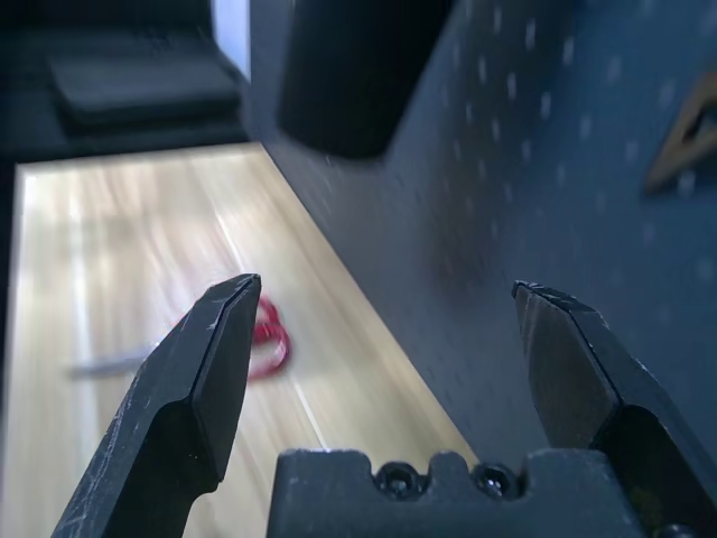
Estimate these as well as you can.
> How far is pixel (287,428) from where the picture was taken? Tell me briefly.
From the lens, pixel (287,428) is about 0.320 m away.
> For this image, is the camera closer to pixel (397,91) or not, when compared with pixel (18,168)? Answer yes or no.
yes
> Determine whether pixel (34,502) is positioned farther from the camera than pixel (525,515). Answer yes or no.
yes
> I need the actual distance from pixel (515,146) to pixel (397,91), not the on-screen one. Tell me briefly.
The Euclidean distance from pixel (515,146) to pixel (397,91) measures 0.079 m.
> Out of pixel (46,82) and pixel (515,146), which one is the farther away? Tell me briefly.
As for pixel (46,82) and pixel (515,146), the farther away is pixel (46,82).
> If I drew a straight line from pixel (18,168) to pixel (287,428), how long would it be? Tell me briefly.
The distance of pixel (18,168) from pixel (287,428) is about 0.695 m.
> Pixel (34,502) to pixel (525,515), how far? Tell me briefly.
The Euclidean distance from pixel (34,502) to pixel (525,515) measures 0.313 m.
